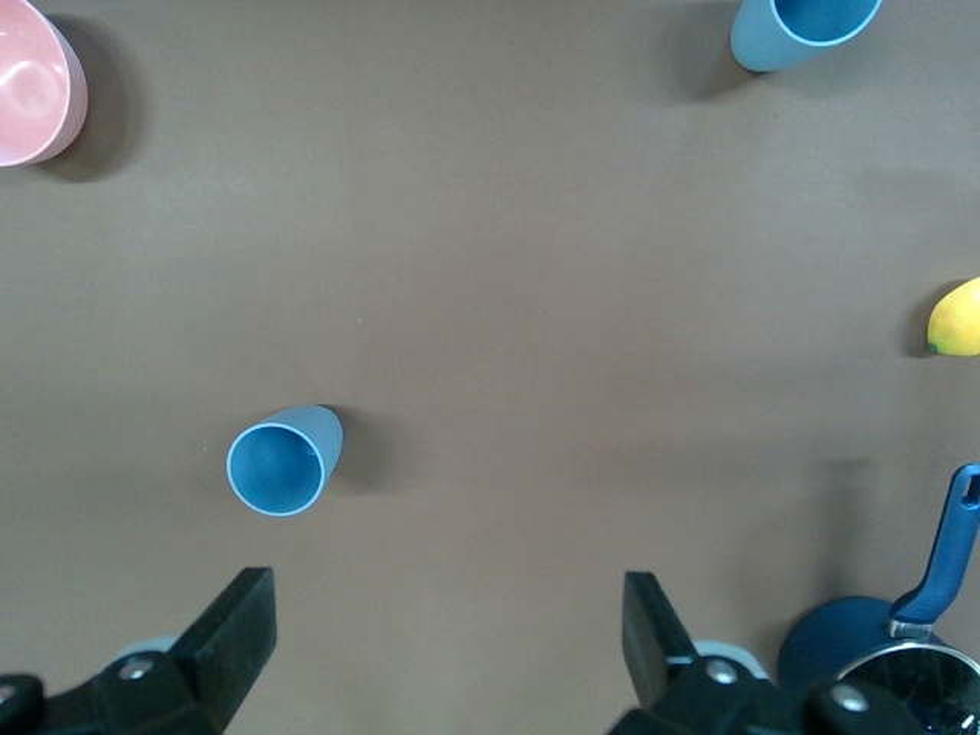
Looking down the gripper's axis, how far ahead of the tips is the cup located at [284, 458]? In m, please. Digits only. 0.368
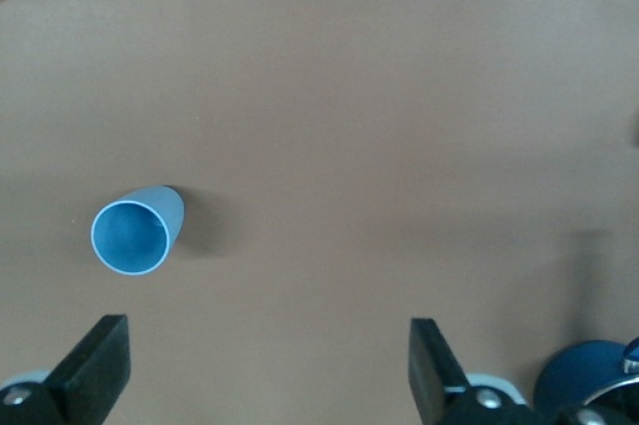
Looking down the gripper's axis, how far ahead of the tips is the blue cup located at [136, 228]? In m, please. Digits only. 0.369
